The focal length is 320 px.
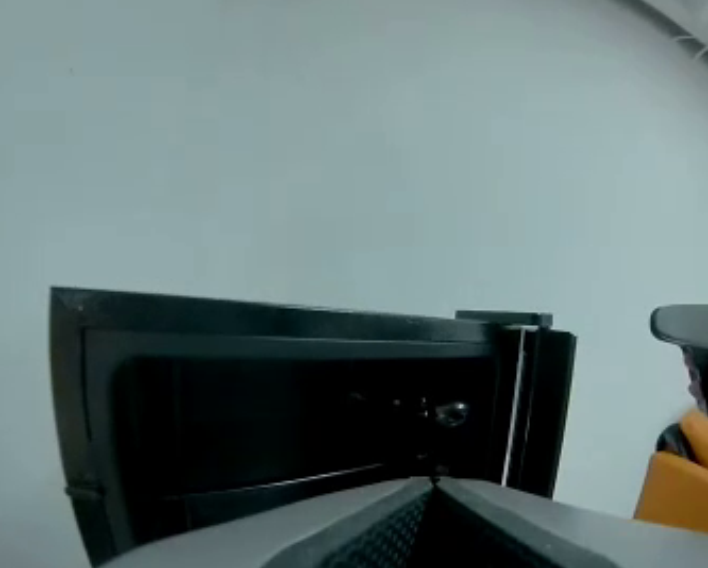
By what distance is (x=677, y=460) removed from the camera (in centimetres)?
71.9

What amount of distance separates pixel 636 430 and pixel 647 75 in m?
1.647

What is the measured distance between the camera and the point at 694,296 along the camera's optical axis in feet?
3.000

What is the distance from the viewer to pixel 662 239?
92.8 cm

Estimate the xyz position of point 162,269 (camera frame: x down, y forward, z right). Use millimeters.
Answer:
(-46, 846, -518)

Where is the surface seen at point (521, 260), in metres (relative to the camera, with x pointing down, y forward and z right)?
(-0.082, 0.912, 0.520)

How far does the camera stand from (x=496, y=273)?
908mm

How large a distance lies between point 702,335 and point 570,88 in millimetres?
1299

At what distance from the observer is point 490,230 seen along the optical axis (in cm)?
91.6

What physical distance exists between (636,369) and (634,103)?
1.159 metres

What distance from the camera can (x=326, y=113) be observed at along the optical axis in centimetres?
92.0

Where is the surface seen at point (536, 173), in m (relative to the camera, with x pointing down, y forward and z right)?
(-0.385, 0.931, 0.589)

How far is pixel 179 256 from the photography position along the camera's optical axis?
0.857 meters

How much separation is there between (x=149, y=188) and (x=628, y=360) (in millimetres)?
1620

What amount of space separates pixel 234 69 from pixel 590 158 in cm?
123.0

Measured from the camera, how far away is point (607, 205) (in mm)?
932

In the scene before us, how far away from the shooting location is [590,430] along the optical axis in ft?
2.879

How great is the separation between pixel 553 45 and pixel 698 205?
995mm
